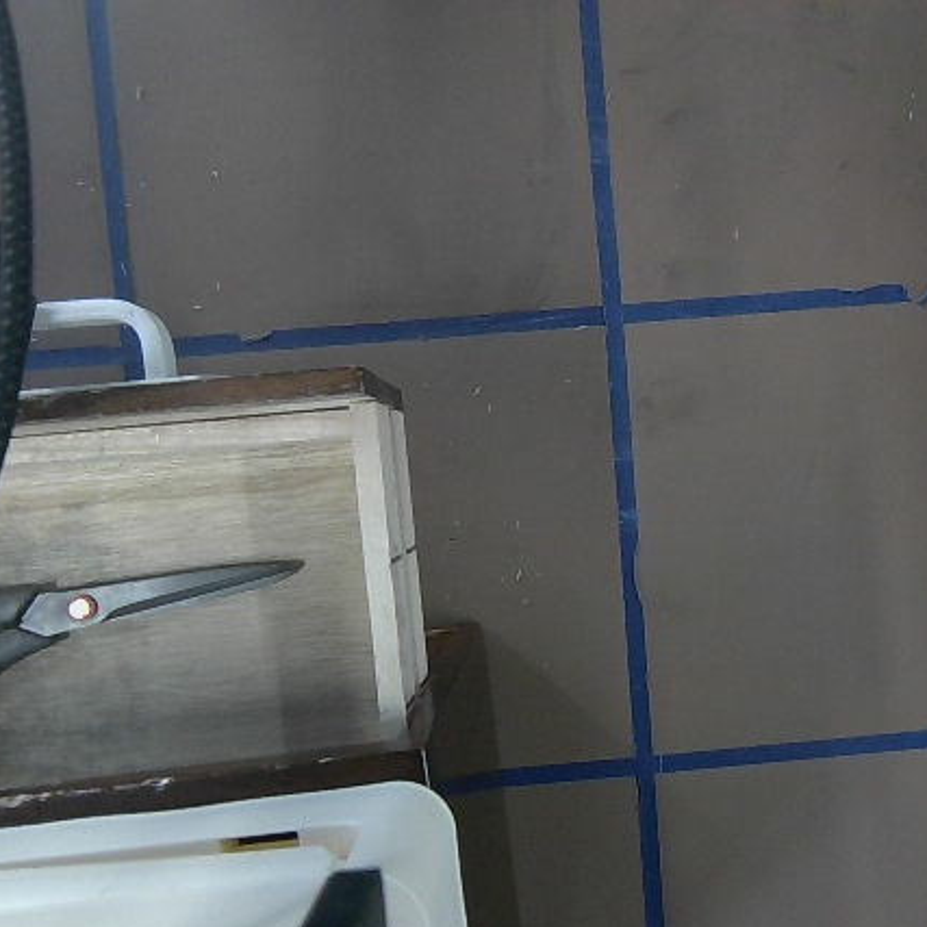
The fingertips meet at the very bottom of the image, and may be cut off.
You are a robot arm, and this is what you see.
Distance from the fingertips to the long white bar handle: 13.0 inches.
